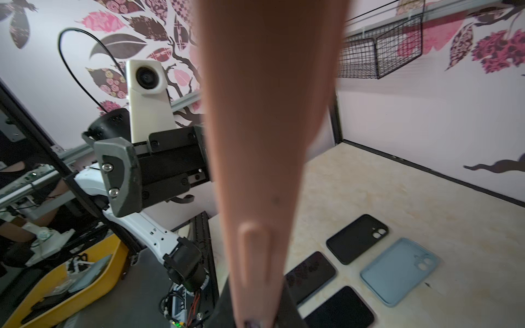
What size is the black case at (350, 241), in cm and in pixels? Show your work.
True size ≈ 15.2 cm
Opposite edges: (333, 255), (379, 221)
Apparent size = √((379 − 333)² + (255 − 221)²) = 57 px
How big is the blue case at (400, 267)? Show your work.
True size ≈ 15.0 cm
Opposite edges: (373, 292), (422, 247)
Apparent size = √((422 − 373)² + (292 − 247)²) = 67 px
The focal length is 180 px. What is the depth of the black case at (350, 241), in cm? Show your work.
Depth = focal length × true size ÷ apparent size = 180 × 15.2 ÷ 57 = 48.0 cm
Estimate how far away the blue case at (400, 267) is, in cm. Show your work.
Depth = focal length × true size ÷ apparent size = 180 × 15.0 ÷ 67 = 40.3 cm
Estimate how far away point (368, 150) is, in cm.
76.8
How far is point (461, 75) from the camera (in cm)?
44.9
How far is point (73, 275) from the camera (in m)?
0.730
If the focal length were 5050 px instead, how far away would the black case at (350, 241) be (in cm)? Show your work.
Depth = focal length × true size ÷ apparent size = 5050 × 15.2 ÷ 57 = 1346.7 cm
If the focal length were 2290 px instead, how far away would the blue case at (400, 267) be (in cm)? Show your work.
Depth = focal length × true size ÷ apparent size = 2290 × 15.0 ÷ 67 = 512.7 cm
